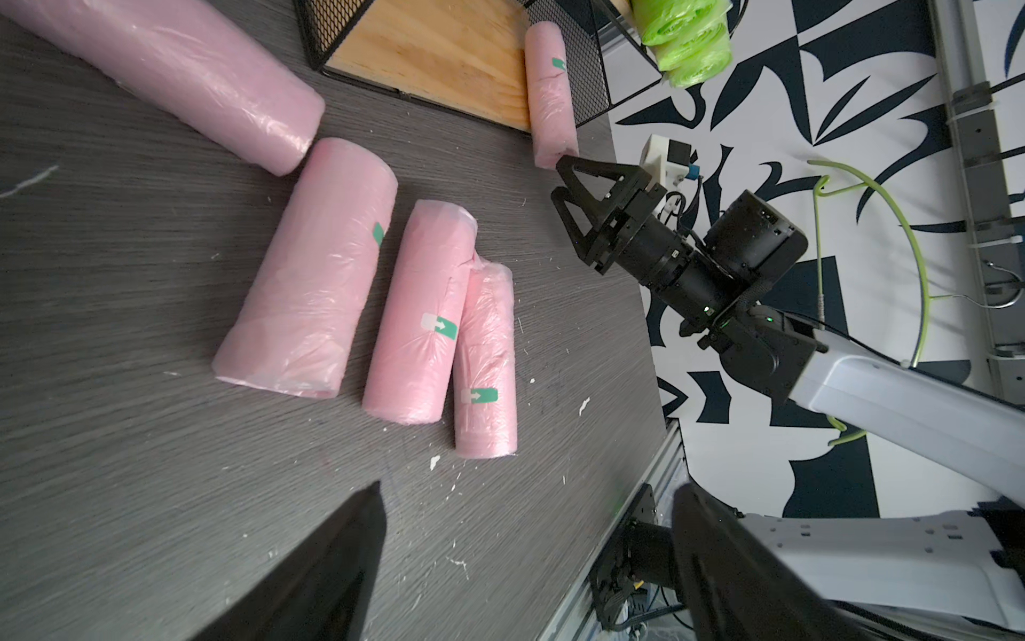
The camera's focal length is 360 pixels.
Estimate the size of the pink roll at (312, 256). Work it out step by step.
Physical size ≈ 13.3 cm
Edges: (272, 390), (347, 141)
Size in the image = √((347 - 272)² + (390 - 141)²) = 260 px
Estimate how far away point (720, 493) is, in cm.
72.0
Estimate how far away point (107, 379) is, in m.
0.15
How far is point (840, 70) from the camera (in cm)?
54.1
